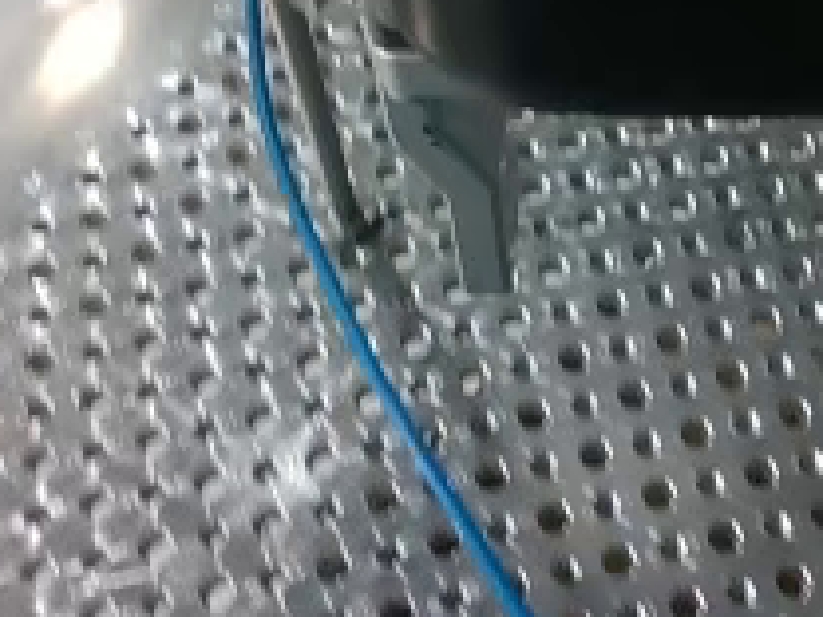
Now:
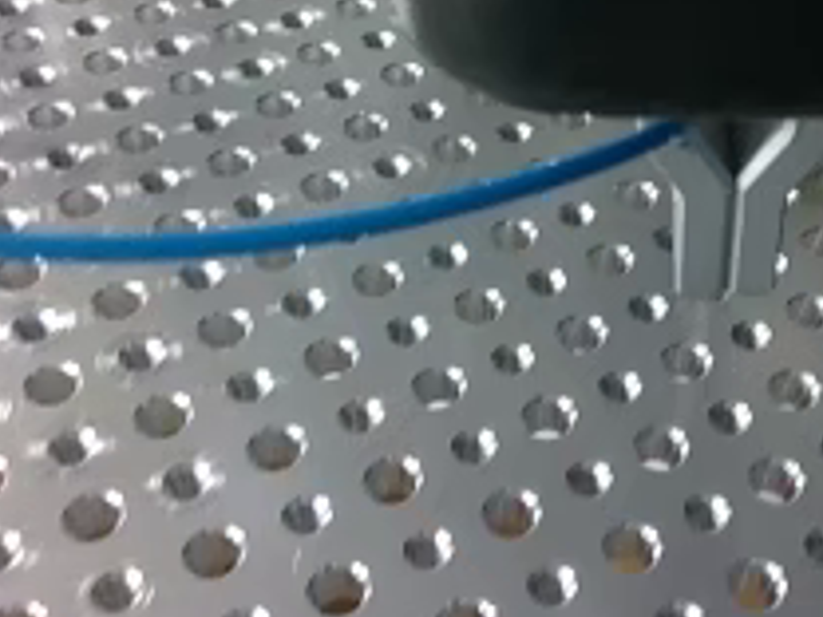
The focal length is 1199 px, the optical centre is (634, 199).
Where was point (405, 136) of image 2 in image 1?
out of view
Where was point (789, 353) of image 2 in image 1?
out of view
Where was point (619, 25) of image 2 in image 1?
on the gripper
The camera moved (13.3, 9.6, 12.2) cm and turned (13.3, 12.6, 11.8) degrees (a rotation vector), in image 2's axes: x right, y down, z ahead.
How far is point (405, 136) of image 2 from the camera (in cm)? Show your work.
Same point in image 1: out of view, so can't triangulate
Depth ≈ 25.5 cm
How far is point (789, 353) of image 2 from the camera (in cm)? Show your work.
Same point in image 1: out of view, so can't triangulate
Depth ≈ 22.1 cm
